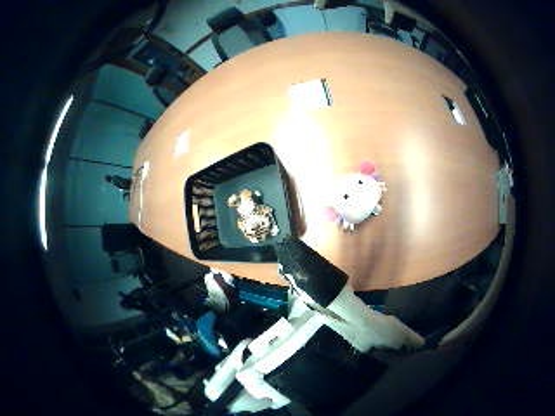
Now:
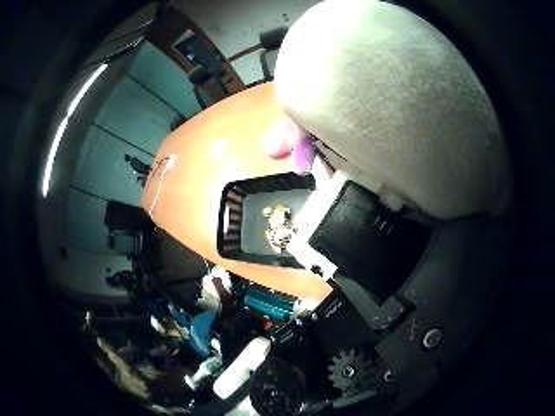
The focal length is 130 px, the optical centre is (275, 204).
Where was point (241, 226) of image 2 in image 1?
[216, 220]
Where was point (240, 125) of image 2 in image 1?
[199, 113]
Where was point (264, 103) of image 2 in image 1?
[221, 83]
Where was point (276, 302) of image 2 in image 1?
[270, 293]
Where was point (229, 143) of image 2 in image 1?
[192, 134]
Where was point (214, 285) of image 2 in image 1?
[216, 281]
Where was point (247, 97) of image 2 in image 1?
[204, 83]
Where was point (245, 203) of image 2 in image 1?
[215, 195]
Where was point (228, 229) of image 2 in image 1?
[200, 227]
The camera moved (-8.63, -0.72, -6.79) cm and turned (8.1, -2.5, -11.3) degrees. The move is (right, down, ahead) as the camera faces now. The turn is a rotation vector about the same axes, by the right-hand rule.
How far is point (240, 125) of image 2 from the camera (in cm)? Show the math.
Match in image 1: (199, 113)
Lens distortion: too large to triangulate
Estimated depth: about 79.8 cm
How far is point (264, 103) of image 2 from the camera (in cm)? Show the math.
Match in image 1: (221, 83)
Lens distortion: too large to triangulate
Estimated depth: about 77.3 cm
